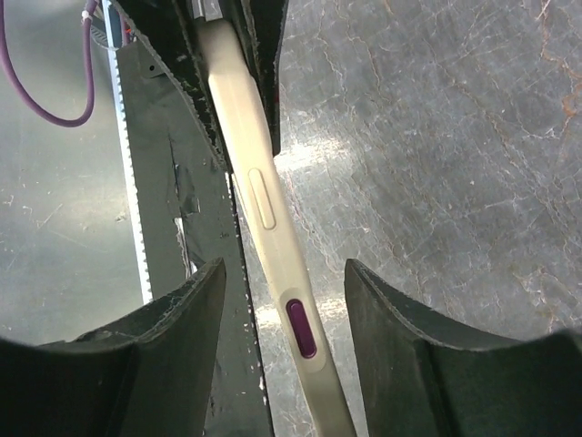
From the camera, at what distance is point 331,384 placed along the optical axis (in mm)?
106

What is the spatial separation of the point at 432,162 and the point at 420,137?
2.4 cm

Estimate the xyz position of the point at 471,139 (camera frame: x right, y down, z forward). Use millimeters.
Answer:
(154, -67, 298)

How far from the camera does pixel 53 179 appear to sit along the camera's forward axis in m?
0.439

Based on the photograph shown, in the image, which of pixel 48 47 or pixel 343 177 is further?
pixel 48 47

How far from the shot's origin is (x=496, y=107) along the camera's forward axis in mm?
292

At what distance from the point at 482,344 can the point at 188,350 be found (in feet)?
0.227

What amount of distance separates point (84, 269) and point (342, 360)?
317mm

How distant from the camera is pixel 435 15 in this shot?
30.8cm

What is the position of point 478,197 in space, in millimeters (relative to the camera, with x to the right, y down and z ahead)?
(158, -19, 295)

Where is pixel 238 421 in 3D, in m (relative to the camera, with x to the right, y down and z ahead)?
(-0.051, 0.205, 0.357)

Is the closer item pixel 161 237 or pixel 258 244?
pixel 258 244

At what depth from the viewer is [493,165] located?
0.959ft

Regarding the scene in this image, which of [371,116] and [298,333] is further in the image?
[371,116]

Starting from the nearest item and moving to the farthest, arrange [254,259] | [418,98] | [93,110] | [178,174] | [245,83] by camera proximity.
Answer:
[245,83] → [418,98] → [254,259] → [178,174] → [93,110]

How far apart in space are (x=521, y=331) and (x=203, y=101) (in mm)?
305

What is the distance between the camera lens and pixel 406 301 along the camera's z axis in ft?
0.322

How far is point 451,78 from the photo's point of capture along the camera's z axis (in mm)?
303

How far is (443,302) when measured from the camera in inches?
11.90

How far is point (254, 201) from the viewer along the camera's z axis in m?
0.101

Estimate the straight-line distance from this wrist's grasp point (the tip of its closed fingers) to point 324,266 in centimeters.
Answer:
19.0

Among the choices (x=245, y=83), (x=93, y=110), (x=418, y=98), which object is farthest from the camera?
(x=93, y=110)

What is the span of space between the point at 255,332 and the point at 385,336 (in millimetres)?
291

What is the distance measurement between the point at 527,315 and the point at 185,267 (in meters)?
0.318

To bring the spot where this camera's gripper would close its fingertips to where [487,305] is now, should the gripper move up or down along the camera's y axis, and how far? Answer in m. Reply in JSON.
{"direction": "down", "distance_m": 0.050}

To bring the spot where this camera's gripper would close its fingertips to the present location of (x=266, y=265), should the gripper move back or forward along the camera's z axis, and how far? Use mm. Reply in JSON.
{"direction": "back", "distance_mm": 46}

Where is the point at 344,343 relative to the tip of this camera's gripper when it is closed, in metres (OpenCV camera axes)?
(0.052, 0.094, 0.178)
